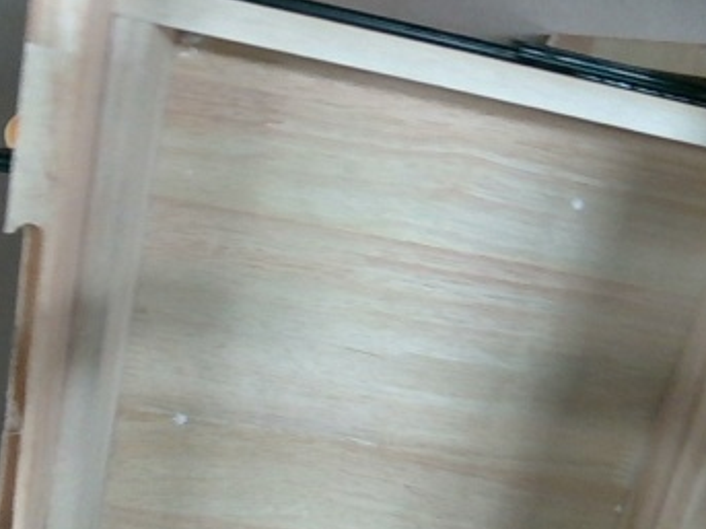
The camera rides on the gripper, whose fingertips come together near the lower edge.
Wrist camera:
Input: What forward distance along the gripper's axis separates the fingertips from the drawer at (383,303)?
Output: approximately 21.0 cm
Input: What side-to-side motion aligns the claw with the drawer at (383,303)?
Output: right: 3.9 cm
